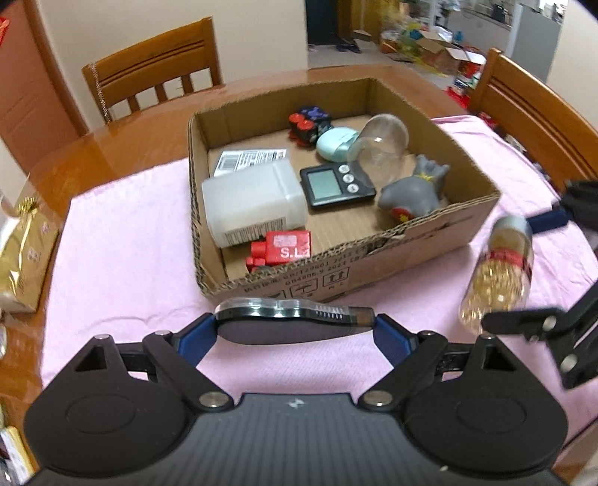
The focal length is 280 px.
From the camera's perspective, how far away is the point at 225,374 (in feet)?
0.68

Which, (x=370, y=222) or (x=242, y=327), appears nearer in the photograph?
(x=242, y=327)

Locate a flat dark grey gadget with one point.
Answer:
(292, 318)

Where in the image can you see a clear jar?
(381, 149)

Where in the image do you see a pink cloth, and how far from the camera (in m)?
[123,254], 0.276 m

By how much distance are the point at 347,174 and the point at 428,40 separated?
10.650 ft

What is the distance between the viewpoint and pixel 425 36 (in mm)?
2191

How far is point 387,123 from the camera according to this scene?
10.79 inches

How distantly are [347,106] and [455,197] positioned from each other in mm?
205

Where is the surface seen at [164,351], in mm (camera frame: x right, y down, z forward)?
(-44, 34, 83)

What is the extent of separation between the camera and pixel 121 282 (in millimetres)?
257

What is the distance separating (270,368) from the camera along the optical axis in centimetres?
20.9

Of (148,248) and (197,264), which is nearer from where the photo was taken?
(197,264)

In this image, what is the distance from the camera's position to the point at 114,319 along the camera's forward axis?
9.22 inches

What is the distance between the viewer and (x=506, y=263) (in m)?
0.14

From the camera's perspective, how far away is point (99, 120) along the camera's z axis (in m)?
1.63

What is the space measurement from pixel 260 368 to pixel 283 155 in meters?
0.23

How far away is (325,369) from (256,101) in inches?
12.27

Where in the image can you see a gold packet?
(22,254)

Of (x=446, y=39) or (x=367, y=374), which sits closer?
(x=367, y=374)

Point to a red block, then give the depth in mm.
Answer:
[283,248], 219 mm

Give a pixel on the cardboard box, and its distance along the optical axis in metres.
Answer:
[373,257], 0.195 metres

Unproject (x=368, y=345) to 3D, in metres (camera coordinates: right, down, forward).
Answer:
(0.060, 0.077, 0.215)
